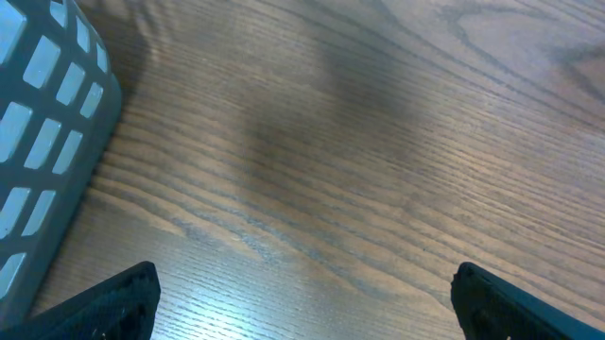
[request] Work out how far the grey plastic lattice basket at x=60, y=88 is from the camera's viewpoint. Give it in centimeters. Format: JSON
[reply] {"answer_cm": 15.5}
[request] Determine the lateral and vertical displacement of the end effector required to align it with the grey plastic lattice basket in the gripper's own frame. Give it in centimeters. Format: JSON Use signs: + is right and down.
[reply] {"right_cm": -12.4, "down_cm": -4.2}
